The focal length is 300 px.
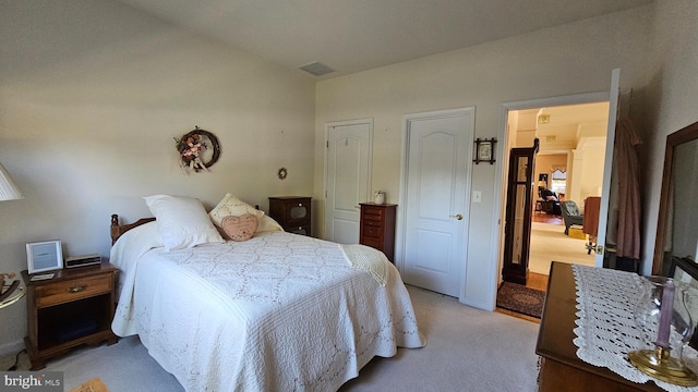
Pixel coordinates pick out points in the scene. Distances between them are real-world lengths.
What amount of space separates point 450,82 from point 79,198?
11.8ft

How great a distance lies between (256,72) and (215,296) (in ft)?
9.45

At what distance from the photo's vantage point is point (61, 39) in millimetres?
2229

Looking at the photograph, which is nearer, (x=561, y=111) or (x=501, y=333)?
(x=501, y=333)

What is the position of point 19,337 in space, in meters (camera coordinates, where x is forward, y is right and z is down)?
(2.17, -2.40, 1.03)

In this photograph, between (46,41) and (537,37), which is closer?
(46,41)

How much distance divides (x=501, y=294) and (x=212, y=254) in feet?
10.5

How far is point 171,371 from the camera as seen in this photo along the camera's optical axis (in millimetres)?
1773

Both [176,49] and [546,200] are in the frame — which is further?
[546,200]

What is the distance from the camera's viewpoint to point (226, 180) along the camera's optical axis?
335 centimetres

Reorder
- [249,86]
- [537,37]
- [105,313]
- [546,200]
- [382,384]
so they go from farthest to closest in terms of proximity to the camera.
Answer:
1. [546,200]
2. [249,86]
3. [537,37]
4. [105,313]
5. [382,384]

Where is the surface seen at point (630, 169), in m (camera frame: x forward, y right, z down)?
(2.04, 1.93, -0.18)

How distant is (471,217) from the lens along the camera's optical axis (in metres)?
3.18

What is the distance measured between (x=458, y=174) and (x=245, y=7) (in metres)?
2.60

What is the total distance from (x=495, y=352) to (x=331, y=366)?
4.69 feet

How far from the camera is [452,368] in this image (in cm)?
212

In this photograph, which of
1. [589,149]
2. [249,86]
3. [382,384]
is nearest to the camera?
[382,384]

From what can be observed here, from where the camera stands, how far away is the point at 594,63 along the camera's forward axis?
2.50 meters

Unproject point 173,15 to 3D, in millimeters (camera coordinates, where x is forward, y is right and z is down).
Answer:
(2697, -1585, -1635)

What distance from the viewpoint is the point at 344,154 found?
4176mm

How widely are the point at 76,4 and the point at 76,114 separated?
2.75 ft

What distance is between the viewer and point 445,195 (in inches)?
133

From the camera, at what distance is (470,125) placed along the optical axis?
3.15 metres
